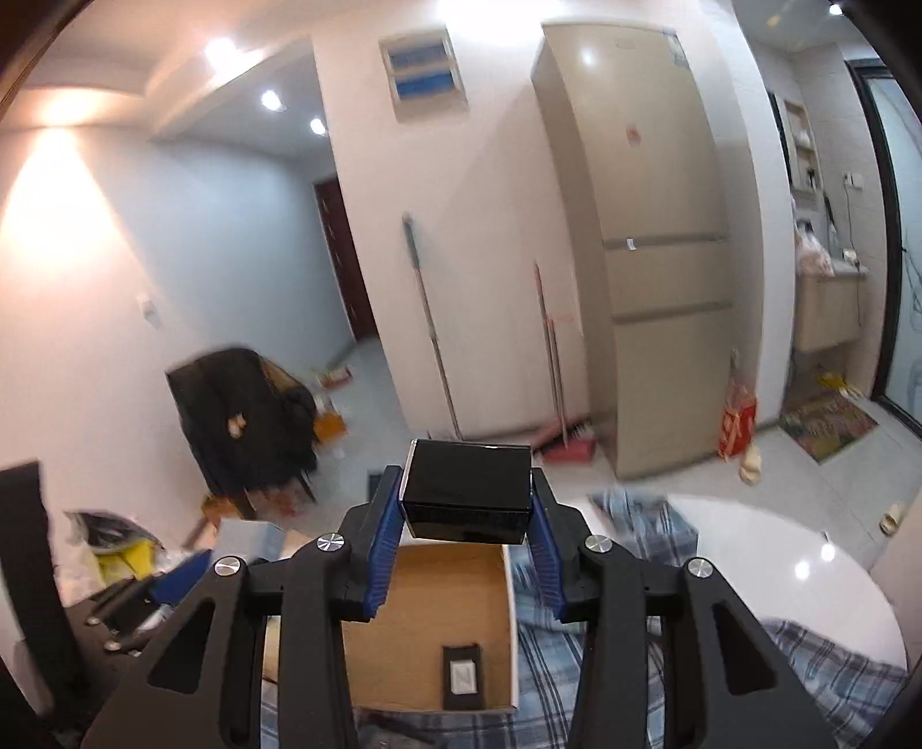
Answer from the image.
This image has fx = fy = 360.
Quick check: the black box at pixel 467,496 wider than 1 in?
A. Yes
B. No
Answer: A
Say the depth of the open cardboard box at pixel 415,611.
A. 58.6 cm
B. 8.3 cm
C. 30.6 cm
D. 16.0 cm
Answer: C
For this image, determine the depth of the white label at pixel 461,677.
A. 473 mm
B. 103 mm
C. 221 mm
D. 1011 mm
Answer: C
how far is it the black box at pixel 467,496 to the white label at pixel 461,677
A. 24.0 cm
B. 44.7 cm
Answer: A
